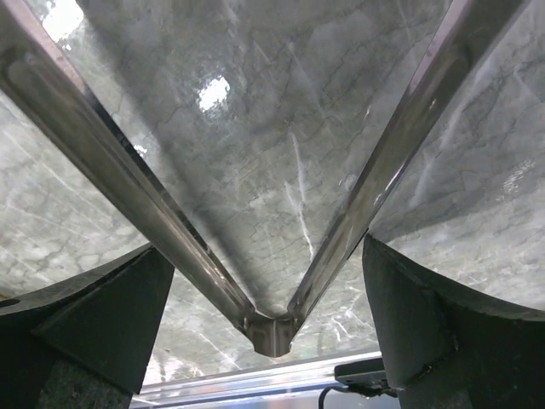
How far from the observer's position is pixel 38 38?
3.22 inches

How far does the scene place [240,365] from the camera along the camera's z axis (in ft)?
0.99

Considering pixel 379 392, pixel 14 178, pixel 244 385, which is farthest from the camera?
pixel 244 385

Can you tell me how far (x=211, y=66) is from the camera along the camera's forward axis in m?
0.09

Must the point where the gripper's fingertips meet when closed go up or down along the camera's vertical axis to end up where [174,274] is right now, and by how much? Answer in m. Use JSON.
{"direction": "down", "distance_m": 0.020}

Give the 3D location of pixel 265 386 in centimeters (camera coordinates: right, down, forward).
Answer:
(-1.4, 19.4, 35.2)

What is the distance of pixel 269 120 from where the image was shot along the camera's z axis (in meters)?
0.10

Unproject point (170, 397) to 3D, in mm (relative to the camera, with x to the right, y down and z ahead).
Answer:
(-138, 248, 423)

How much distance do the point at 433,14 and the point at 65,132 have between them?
3.72 inches

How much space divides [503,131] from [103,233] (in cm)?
16.4

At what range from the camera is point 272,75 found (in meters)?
0.09

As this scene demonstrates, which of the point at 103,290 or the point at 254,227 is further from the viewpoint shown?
the point at 254,227

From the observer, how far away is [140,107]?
0.337 feet

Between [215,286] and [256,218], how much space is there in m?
0.04

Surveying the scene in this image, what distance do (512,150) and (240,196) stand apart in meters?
0.09

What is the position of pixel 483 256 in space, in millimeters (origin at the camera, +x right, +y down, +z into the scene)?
(94, 24, 153)

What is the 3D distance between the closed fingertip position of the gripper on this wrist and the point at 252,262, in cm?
2.2

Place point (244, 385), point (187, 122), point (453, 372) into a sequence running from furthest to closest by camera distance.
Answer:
1. point (244, 385)
2. point (187, 122)
3. point (453, 372)

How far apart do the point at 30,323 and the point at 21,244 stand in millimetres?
130

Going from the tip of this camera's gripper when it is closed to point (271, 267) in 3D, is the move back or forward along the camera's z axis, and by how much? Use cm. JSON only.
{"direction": "forward", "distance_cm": 2.1}

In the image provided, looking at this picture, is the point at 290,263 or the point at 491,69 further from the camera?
the point at 290,263

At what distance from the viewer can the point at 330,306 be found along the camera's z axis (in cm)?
19.9

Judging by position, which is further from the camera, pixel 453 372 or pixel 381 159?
pixel 381 159

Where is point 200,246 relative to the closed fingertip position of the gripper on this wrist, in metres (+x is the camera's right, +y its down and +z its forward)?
(-0.029, 0.001, -0.004)

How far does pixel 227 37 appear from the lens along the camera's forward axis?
86 mm

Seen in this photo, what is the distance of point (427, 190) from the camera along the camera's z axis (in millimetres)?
123

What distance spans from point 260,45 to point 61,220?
0.399 feet
